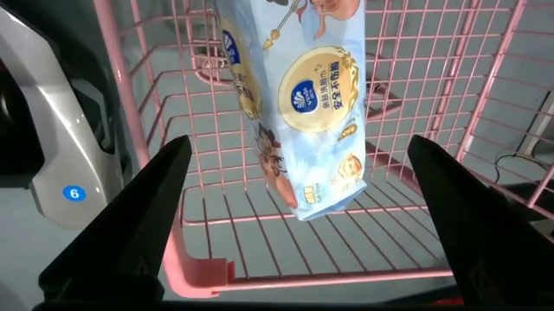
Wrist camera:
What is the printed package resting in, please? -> It is in a pink wire basket.
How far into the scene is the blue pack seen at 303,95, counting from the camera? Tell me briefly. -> 183 millimeters or so.
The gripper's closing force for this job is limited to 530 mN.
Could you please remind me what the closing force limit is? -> 530 mN
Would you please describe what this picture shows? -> A wrist or gripper camera looks down at a light blue pack with cartoon pictures in a pink wire basket, with dark gripper fingers on either side and a white and black object marked with a blue 6 at the left.
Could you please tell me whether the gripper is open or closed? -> It is open.
